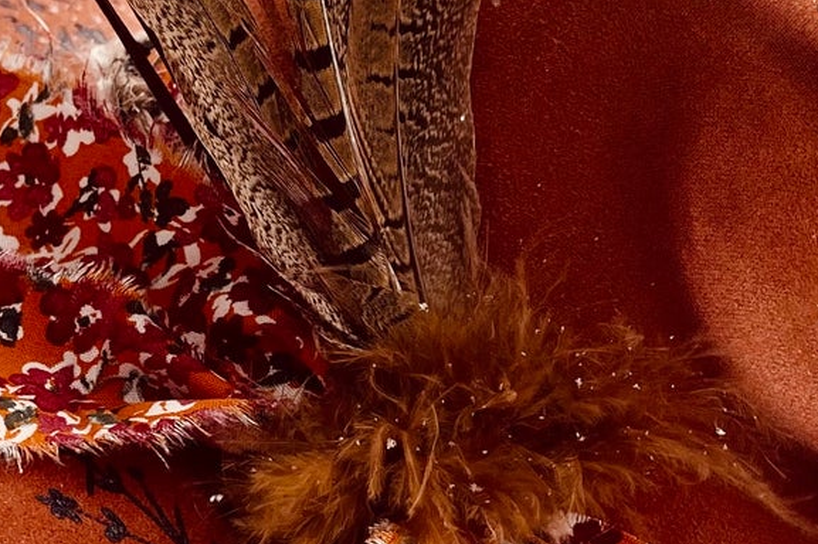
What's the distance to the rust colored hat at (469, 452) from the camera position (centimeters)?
approx. 30.7 cm

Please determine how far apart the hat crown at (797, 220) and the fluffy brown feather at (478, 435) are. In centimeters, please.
approx. 6.8 cm

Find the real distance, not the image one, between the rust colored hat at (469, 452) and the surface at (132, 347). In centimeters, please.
approx. 7.4 cm

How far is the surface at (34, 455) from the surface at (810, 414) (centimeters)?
approx. 13.9 cm

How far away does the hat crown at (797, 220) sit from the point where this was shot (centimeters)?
approx. 31.1 cm

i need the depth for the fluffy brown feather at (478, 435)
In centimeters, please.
approx. 30.8 cm

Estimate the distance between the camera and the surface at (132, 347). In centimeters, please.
approx. 33.9 cm

